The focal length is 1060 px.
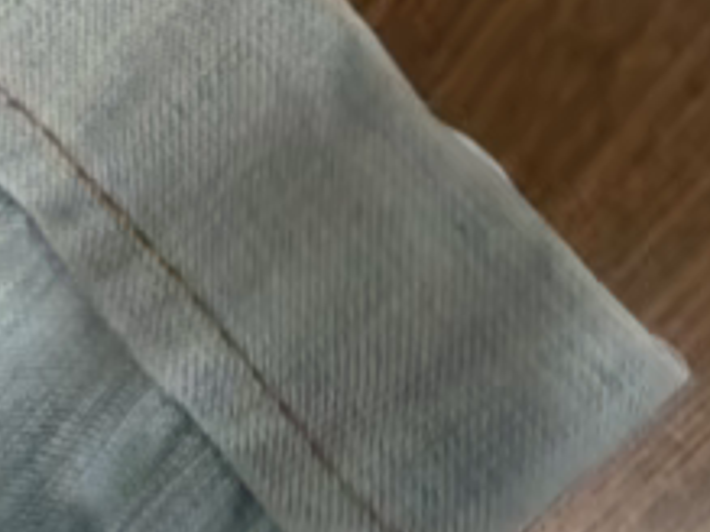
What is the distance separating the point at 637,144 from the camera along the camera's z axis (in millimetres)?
99

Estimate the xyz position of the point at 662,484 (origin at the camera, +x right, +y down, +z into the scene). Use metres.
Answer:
(0.033, 0.023, 0.112)

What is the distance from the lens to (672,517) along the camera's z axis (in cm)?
11.3

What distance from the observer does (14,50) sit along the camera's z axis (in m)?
0.101

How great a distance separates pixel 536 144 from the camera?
0.331ft

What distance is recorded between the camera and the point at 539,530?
116 millimetres

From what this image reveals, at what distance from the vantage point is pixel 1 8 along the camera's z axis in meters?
0.100

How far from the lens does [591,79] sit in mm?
98

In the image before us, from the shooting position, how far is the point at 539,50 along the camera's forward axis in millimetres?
98

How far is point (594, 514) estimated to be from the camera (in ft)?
0.375
